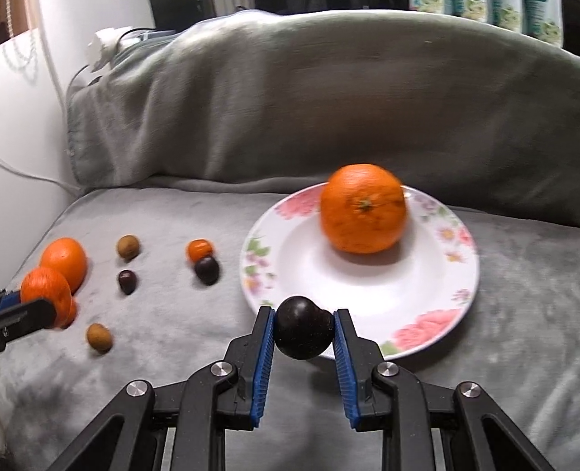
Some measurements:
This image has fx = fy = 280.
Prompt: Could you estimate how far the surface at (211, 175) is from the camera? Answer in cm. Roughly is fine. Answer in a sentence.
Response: It's roughly 36 cm from the lens.

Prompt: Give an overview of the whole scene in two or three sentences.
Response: A grey cloth covers the surface and rises up behind it, and a white plate with pink flowers holds an orange fruit. Several small round objects in orange, brown and black lie on the cloth to the left of the plate. A black gripper in the foreground holds a small dark ball, and part of another black and blue gripper holds an orange-red object at the left edge.

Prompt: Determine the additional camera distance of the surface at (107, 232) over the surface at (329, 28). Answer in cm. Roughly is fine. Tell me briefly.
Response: 14 cm.

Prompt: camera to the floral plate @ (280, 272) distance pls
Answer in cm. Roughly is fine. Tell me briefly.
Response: 21 cm.

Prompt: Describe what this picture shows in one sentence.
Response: A black gripper with blue-edged fingers holds a small dark ball in front of a floral plate with an orange fruit on it, on a surface covered in grey cloth.

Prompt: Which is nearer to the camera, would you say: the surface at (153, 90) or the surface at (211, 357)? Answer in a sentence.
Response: The surface at (211, 357) is the nearer one.

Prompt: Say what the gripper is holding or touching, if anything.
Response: The gripper is holding a small, round, dark object between its two fingertips.

